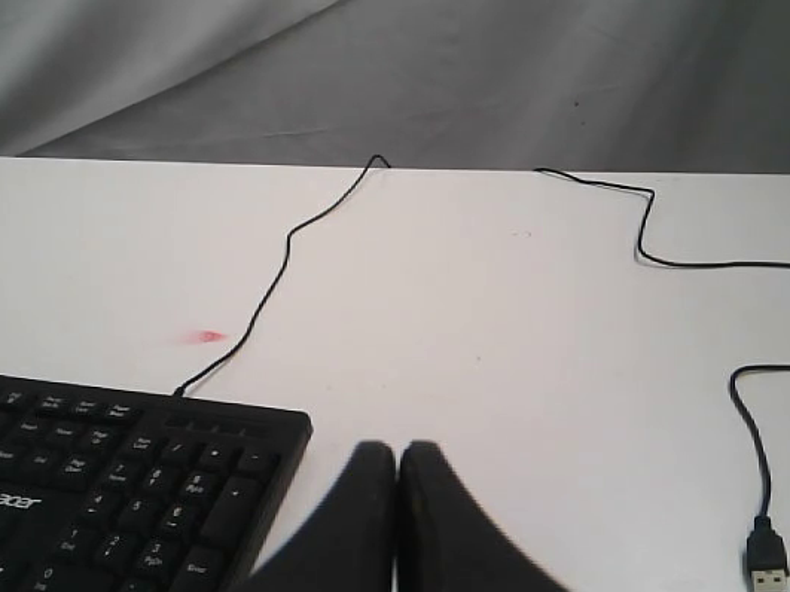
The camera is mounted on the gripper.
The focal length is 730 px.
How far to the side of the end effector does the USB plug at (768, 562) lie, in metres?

0.158 to the right

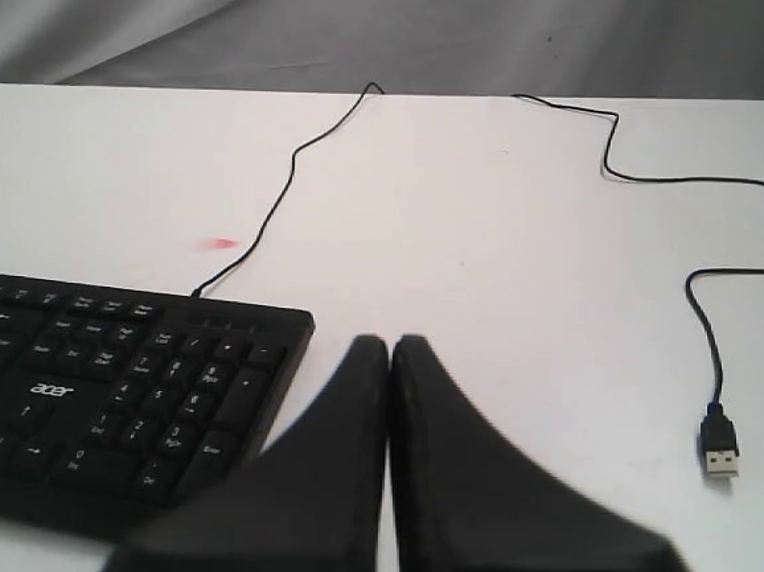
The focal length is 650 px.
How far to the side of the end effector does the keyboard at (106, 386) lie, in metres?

0.136 to the left

